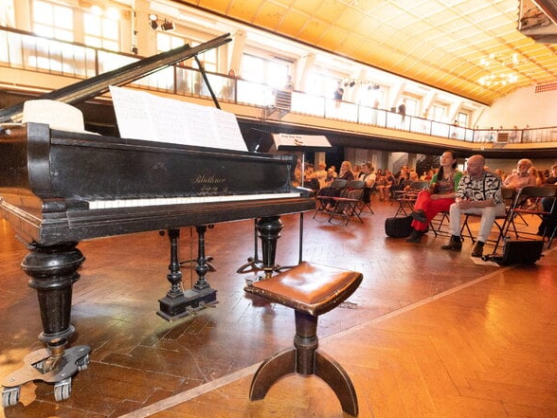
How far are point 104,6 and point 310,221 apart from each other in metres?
8.59

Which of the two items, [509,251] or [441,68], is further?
[441,68]

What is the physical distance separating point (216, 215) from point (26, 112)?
98 centimetres

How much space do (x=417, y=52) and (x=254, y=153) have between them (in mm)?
15503

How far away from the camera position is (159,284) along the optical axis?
2.80 metres

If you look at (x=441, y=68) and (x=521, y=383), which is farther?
(x=441, y=68)

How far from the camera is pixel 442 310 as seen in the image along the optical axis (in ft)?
7.60

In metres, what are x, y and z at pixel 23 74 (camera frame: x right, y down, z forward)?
(-5.38, -2.84, 6.67)

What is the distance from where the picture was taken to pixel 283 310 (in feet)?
7.65

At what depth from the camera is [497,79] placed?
17.7 m

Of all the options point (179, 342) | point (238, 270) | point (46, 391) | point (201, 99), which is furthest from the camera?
point (201, 99)

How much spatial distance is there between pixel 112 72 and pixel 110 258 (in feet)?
8.04

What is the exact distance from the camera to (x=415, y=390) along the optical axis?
4.73 feet

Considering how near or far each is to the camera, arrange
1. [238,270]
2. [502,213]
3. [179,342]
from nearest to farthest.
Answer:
[179,342] → [238,270] → [502,213]

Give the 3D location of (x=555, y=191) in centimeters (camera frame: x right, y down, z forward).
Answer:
(405, -25, 441)

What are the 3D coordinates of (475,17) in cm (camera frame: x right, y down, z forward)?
(797, -775, 1231)

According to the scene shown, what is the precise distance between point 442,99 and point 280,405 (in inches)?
862

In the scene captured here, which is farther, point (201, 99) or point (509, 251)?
point (201, 99)

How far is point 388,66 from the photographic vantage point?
14.5 meters

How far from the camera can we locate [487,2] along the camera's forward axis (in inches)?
447

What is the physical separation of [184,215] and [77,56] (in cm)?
789

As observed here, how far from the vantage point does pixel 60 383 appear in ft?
4.49

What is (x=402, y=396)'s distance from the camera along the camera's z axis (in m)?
1.40
